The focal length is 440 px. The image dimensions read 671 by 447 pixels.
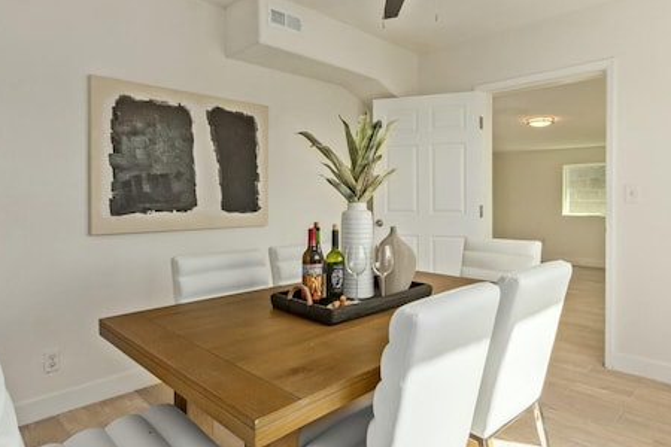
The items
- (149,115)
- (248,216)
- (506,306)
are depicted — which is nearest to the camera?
(506,306)

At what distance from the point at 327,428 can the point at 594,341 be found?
2.98 metres

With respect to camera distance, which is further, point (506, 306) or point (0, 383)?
point (506, 306)

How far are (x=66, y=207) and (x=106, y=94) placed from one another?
69 cm

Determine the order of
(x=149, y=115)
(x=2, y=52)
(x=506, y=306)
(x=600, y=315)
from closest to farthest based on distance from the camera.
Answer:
1. (x=506, y=306)
2. (x=2, y=52)
3. (x=149, y=115)
4. (x=600, y=315)

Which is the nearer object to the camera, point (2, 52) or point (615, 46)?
point (2, 52)

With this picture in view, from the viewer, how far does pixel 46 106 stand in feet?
7.78

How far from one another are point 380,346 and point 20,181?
7.00ft

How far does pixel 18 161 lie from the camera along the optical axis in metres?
2.30

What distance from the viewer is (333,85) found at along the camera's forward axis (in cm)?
384

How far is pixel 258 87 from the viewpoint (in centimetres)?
330

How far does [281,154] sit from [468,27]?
1814 millimetres

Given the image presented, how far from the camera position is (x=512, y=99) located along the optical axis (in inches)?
192

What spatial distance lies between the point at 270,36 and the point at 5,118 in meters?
1.58

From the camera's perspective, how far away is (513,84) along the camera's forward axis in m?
3.41

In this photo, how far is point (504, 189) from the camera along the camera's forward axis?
8827 mm

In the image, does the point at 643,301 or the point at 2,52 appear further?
the point at 643,301

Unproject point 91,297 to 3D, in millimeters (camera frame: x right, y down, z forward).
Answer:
(-1413, 420, 2591)

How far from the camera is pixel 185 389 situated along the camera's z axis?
3.69 feet

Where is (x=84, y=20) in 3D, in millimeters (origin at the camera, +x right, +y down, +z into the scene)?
(-1451, -1181, 2471)

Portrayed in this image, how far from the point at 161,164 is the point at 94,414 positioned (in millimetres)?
1461

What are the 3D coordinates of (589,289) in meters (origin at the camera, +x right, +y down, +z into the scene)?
(3.18, 0.81, 5.51)

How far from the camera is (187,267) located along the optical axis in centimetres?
199
